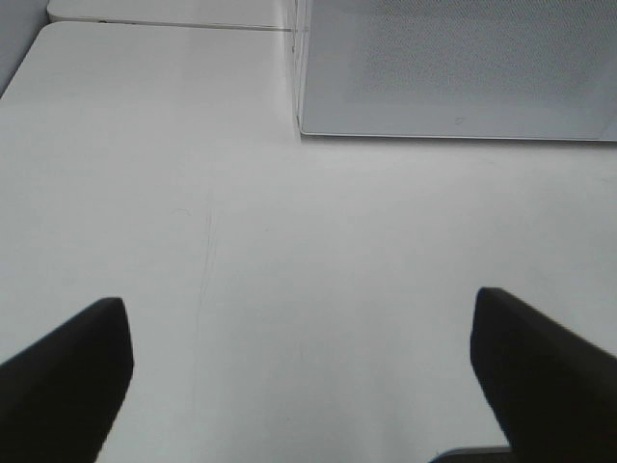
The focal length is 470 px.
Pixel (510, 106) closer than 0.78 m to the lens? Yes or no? yes
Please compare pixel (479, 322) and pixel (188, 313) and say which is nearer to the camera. Pretty sure it's pixel (479, 322).
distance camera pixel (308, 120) I'd say 0.49 m.
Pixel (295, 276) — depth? Approximately 0.41 m.
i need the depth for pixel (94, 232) Roughly 0.42 m.
